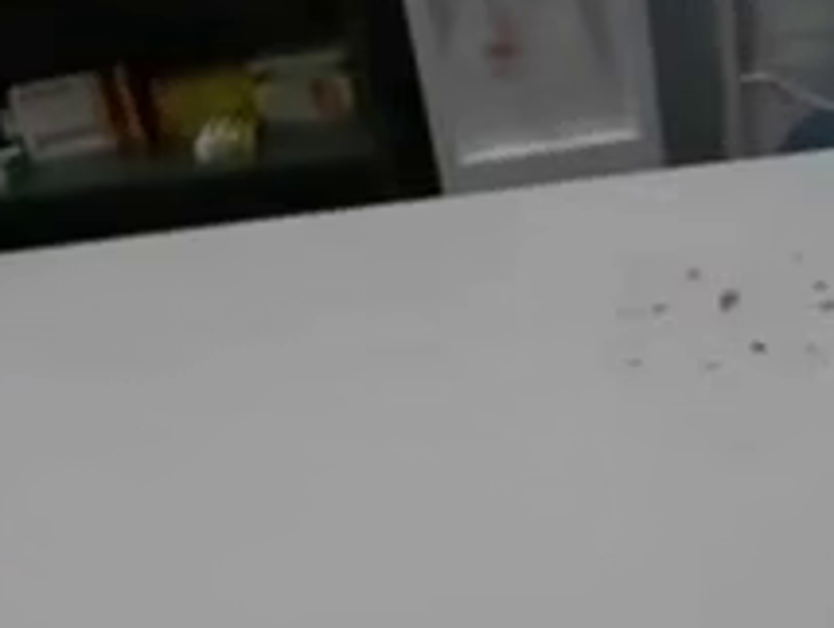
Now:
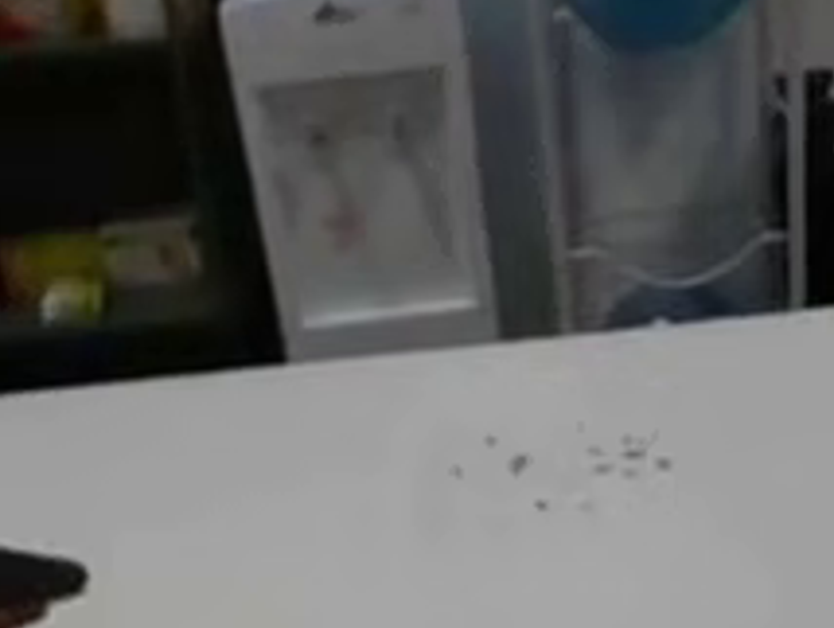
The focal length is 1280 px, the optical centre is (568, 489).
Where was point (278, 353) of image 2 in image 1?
[434, 187]
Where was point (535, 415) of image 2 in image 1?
[735, 247]
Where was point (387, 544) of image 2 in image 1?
[573, 395]
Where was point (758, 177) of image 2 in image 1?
out of view
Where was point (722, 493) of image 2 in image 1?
out of view
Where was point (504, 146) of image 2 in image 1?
out of view
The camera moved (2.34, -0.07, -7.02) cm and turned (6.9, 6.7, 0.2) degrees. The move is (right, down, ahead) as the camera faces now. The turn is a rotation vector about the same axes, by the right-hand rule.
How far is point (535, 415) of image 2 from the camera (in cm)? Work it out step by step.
Match in image 1: (735, 247)
Lens distortion: small
Without the rotation = (735, 247) rotated by (-6.9, -6.7, -0.2) degrees = (582, 405)
Disparity in x = 582 - 535 = 47 px
Pixels from centre = 582 - 568 = 14 px
Depth = (focal length * move right - pixels from centre * move ahead) / disparity = (1280 * 2.34 - 14 * (-7.02)) / 47 = (2995.2 - (-98.28)) / 47 = 3093.48 / 47 = 65.8 cm
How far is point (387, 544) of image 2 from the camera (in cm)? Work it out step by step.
Match in image 1: (573, 395)
Lens distortion: small
Without the rotation = (573, 395) rotated by (-6.9, -6.7, -0.2) degrees = (423, 550)
Disparity in x = 423 - 387 = 36 px
Pixels from centre = 423 - 568 = -145 px
Depth = (focal length * move right - pixels from centre * move ahead) / disparity = (1280 * 2.34 - (-145) * (-7.02)) / 36 = (2995.2 - 1017.9) / 36 = 1977.3 / 36 = 54.9 cm
